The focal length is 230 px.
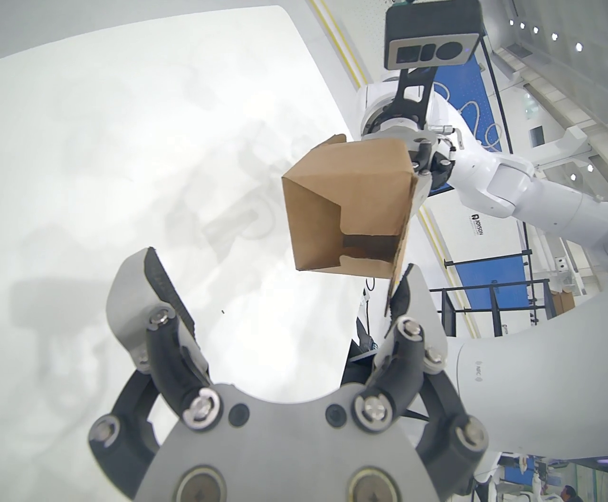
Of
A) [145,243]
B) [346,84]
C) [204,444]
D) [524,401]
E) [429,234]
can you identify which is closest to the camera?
[204,444]

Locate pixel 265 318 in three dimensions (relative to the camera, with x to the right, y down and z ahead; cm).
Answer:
(-3.4, 8.7, 31.4)

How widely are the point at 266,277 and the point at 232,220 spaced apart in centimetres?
9.2

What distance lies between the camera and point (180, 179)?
0.837 ft

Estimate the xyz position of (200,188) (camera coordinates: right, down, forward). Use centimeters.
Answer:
(-10.9, -8.0, 27.2)

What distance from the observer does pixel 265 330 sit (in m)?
0.31

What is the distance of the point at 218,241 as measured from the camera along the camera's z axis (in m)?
0.28

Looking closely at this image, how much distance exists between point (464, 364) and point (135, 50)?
2.346ft

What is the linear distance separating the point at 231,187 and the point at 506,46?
201.47 inches

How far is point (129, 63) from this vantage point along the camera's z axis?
0.756 ft

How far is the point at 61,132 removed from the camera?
18.0 centimetres

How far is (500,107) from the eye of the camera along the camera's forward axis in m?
2.09

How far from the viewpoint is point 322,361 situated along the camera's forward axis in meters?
0.39

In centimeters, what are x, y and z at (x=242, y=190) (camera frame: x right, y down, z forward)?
(-6.8, -9.1, 31.9)

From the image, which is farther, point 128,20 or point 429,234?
point 429,234

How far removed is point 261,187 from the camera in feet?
1.14

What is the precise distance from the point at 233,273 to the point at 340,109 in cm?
227.0

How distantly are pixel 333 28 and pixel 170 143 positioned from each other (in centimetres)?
298.5

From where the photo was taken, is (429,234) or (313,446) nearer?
(313,446)

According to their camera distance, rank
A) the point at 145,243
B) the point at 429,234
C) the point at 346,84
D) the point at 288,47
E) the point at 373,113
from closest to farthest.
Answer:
the point at 145,243
the point at 373,113
the point at 288,47
the point at 346,84
the point at 429,234

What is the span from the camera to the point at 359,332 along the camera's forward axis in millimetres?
960

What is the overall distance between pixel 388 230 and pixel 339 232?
0.04m

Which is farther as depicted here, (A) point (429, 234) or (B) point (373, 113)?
(A) point (429, 234)
